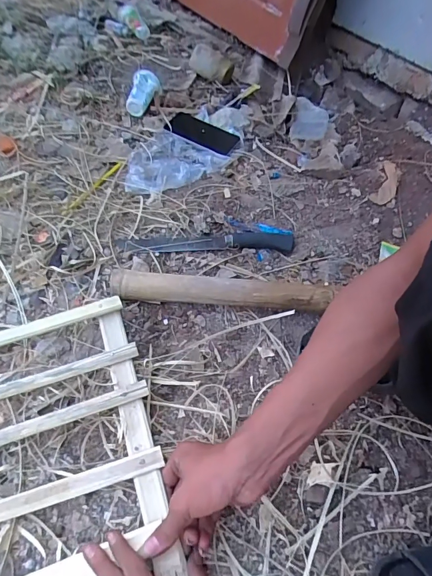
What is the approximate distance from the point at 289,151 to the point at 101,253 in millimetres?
492

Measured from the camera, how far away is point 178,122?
86.1cm

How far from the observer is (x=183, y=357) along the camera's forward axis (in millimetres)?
512

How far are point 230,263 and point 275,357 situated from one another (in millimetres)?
184

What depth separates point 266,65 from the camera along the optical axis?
105.3 cm

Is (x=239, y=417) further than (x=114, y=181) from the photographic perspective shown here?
No

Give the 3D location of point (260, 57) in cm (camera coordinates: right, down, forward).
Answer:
(12.3, -64.0, 106.9)

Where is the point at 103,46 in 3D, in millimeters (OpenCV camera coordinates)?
(-310, -662, 1055)

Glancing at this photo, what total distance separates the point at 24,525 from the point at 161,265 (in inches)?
14.77

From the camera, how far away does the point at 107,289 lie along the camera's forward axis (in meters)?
0.575

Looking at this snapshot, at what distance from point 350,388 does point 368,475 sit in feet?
0.508

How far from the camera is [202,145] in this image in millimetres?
837

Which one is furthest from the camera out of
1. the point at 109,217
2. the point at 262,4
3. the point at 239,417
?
the point at 262,4

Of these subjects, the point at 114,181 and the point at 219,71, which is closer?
the point at 114,181

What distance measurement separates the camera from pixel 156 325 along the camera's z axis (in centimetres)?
54.8

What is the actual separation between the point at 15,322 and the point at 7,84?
0.666 metres

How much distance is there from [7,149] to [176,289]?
501 millimetres

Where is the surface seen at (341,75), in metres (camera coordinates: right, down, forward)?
(0.376, -0.641, 1.157)

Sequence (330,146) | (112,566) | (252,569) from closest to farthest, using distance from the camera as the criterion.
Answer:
1. (112,566)
2. (252,569)
3. (330,146)

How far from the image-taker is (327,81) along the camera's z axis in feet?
3.702

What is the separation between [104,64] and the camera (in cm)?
98.8

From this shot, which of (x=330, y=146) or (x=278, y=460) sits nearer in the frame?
(x=278, y=460)

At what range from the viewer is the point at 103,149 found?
0.792 meters
